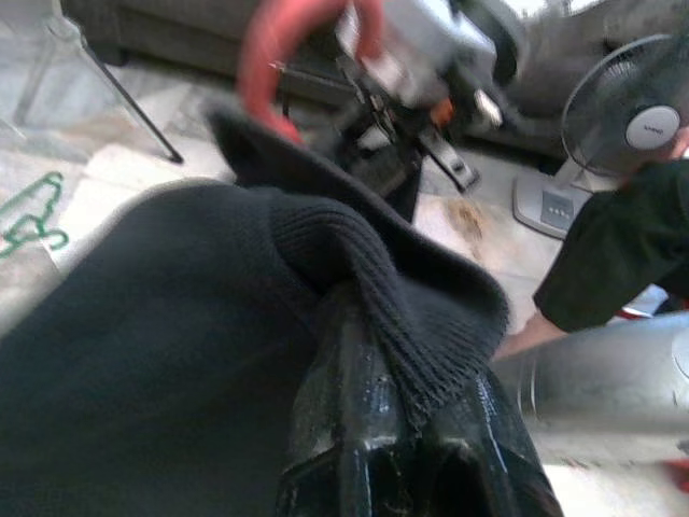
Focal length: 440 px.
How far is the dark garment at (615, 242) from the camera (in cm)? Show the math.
True size: about 16.5 cm
Edges: (599, 193), (633, 298)
Size in the image = sqrt((633 - 599)^2 + (298 - 193)^2) = 110 px
Depth = focal length * true size / size in the image = 440 * 16.5 / 110 = 66.0 cm
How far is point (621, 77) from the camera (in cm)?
100.2
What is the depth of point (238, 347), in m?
0.10
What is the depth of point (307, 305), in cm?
9.1
